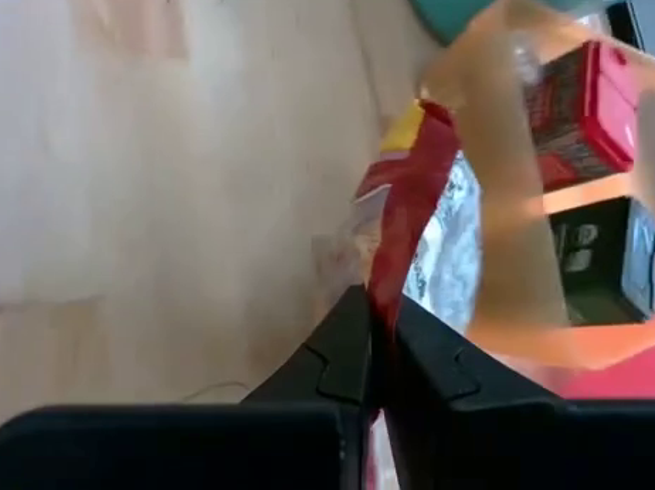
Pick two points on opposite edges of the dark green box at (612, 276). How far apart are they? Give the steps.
Physical size: about 6.0 cm
Opposite edges: (599, 203), (622, 324)
Size in the image = sqrt((622 - 599)^2 + (324 - 203)^2) = 123 px
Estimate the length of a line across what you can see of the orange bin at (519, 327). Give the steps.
Physical size: about 18.5 cm
Opposite edges: (554, 12), (616, 362)
Size in the image = sqrt((616 - 554)^2 + (362 - 12)^2) = 355 px
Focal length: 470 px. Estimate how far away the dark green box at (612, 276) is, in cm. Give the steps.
Distance from the camera = focal length * physical size / size in the image = 470 * 6.0 / 123 = 22.9 cm
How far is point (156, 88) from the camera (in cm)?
18.5
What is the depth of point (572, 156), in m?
0.23
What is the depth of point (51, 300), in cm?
15.0
